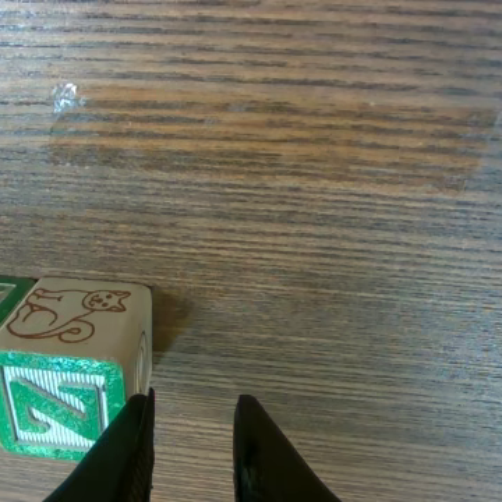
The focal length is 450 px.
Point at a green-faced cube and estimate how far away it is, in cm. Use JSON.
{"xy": [69, 349], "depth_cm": 9.1}
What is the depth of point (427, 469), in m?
0.13
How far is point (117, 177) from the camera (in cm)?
10.2
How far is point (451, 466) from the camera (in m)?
0.13
